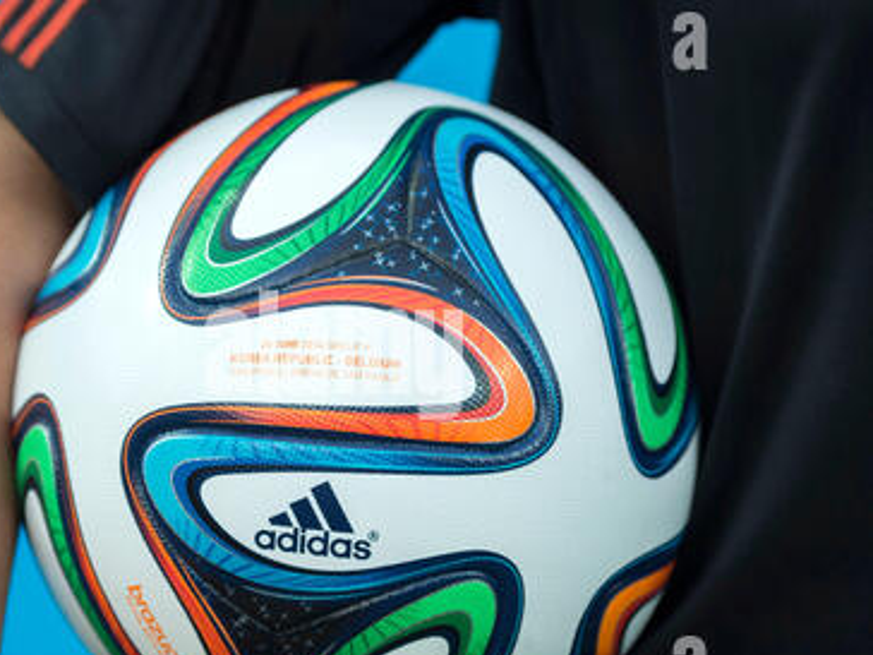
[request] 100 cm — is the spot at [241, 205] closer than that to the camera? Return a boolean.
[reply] True
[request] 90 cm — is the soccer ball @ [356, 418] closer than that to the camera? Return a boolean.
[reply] True
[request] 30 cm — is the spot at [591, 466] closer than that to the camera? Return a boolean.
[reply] False
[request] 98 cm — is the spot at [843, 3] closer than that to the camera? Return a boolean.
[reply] True
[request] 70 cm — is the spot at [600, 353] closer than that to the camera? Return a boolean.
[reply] True
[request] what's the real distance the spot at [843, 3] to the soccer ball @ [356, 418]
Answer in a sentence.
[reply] The soccer ball @ [356, 418] lies at a distance from the spot at [843, 3] of about 20.0 cm.
